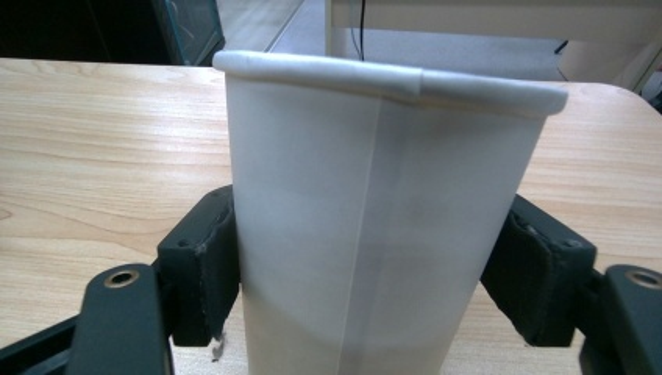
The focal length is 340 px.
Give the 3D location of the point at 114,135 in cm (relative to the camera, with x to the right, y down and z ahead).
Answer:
(-14.9, -3.6, 23.4)

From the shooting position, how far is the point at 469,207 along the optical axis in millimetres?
61

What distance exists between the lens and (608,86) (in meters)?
0.275

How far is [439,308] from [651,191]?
0.199 m

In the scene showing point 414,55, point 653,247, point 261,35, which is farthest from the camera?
point 261,35

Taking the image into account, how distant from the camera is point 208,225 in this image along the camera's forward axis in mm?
74

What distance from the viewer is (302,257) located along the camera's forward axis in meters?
0.065

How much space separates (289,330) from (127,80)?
303mm

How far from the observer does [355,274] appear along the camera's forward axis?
64mm

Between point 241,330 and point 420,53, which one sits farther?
point 420,53

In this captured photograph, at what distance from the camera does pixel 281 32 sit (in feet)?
7.124

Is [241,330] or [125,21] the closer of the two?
[241,330]

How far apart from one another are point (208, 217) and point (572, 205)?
191 mm

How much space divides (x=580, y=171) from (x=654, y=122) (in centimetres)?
9.4

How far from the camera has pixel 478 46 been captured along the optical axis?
1.998m

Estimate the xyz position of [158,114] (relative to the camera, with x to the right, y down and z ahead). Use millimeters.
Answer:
(-129, -54, 253)

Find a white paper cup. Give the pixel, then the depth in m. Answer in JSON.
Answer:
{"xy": [375, 227], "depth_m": 0.059}

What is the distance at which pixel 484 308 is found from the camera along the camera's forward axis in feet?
0.464
